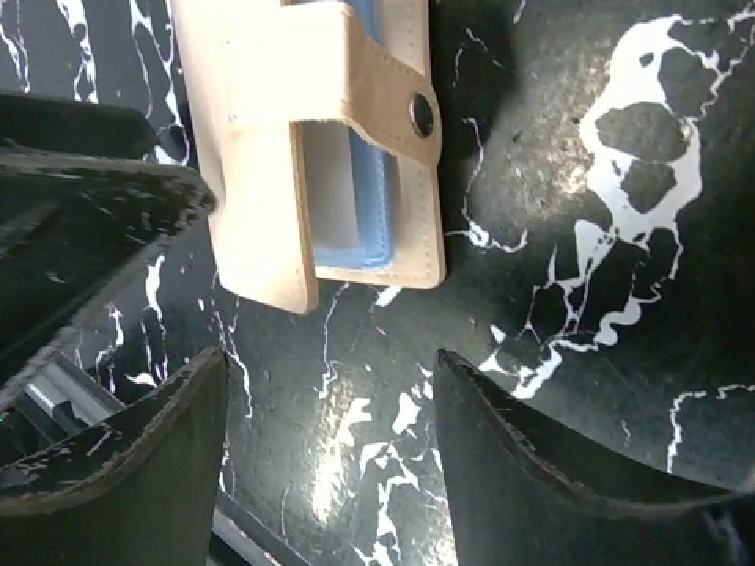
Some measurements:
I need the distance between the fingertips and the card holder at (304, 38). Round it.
roughly 3 inches

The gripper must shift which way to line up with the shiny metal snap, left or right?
right

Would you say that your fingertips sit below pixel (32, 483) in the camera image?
no

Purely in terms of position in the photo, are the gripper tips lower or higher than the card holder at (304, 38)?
lower

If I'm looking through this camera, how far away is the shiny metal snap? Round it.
roughly 5 inches

